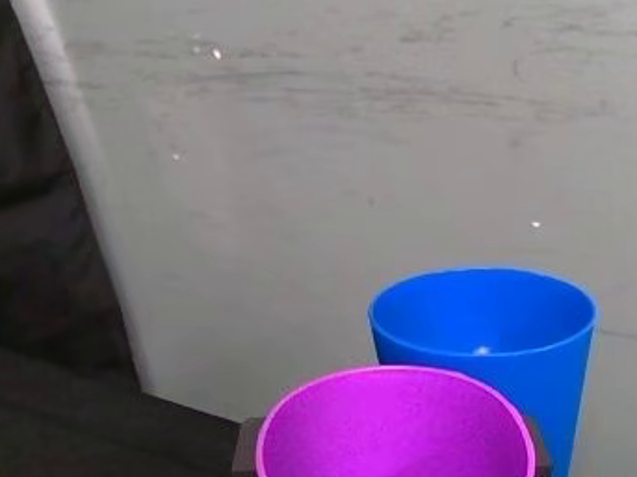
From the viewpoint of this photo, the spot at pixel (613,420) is 63.2 cm away.
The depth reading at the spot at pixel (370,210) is 69.0 cm.
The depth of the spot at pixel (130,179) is 87.4 cm.
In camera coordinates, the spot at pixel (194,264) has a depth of 87.0 cm.
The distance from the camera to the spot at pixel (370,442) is 16.7 cm.
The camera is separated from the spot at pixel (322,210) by 72.3 cm.
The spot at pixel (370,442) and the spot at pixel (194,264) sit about 72.1 cm from each other.
